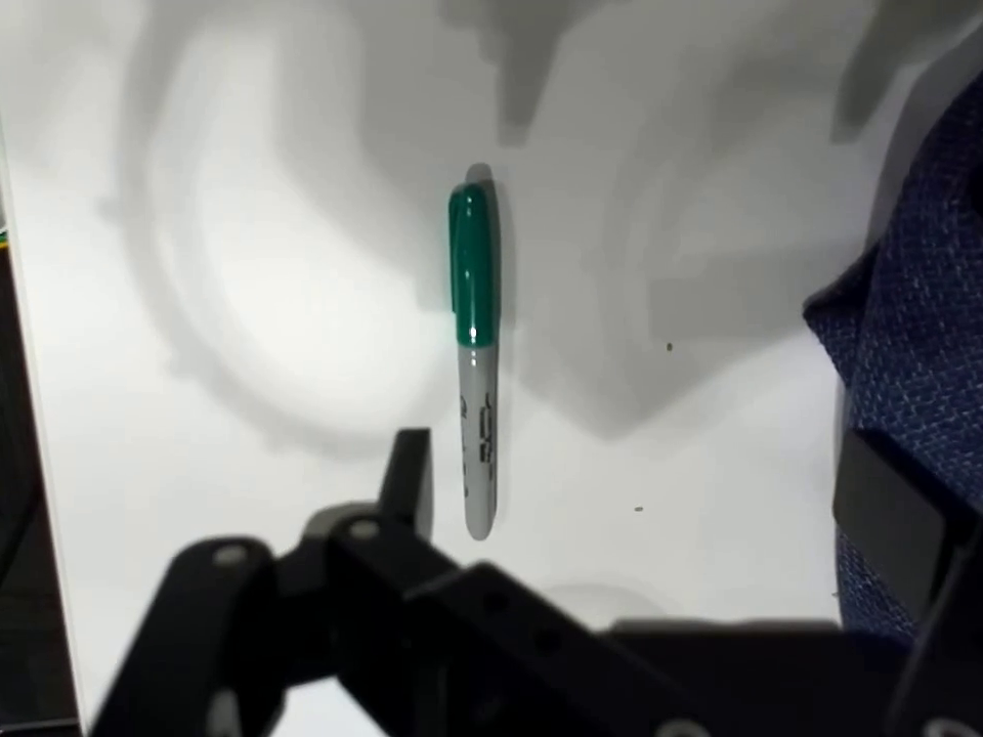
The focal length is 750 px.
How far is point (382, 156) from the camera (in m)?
0.220
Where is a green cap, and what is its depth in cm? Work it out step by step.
Location: (469, 203)
Edges: (467, 184), (476, 346)
Span in pixels = sqrt((476 - 467)^2 + (346 - 184)^2) = 162 px
Real span: about 5.2 cm
Depth = focal length * real span / span in pixels = 750 * 5.2 / 162 = 24.1 cm
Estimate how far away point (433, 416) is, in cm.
26.6
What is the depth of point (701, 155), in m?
0.226
